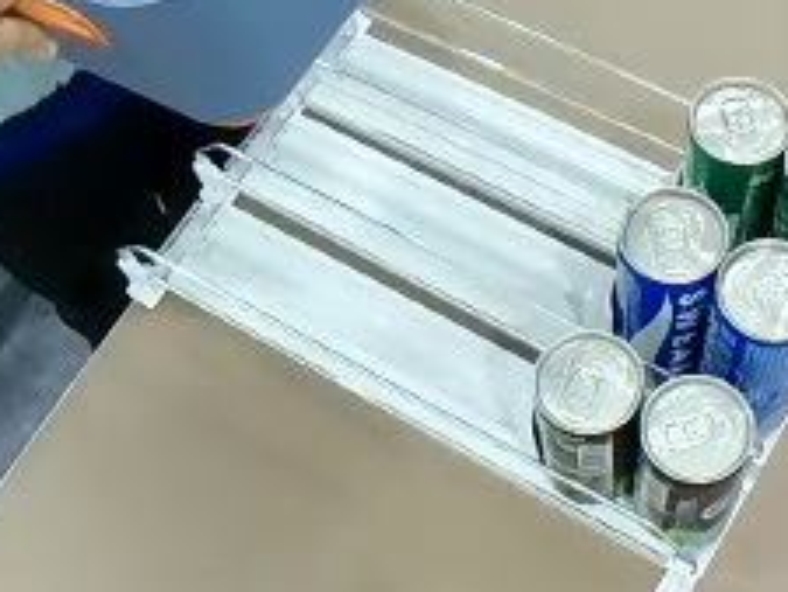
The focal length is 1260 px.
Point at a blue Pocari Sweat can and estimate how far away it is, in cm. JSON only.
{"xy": [674, 225], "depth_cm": 57.6}
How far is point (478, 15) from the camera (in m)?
0.814
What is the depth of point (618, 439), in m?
0.570
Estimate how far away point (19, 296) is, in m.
1.829
